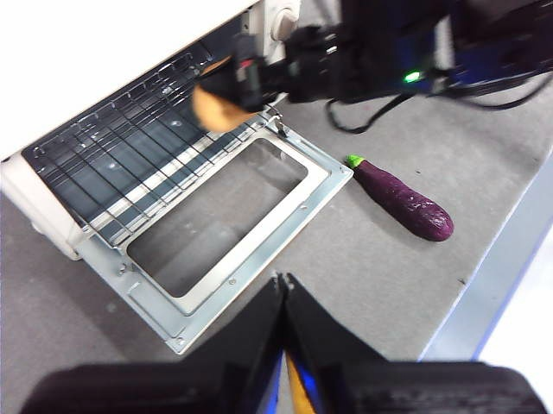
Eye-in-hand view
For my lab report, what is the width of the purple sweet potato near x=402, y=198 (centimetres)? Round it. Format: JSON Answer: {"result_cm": 4}
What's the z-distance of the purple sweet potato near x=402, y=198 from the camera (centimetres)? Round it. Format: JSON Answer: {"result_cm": 49}
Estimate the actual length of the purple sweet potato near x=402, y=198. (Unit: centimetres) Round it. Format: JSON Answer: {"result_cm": 15}
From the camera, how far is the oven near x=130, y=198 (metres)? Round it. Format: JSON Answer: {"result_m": 0.45}
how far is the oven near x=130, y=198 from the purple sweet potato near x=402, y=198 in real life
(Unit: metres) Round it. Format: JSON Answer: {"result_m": 0.33}
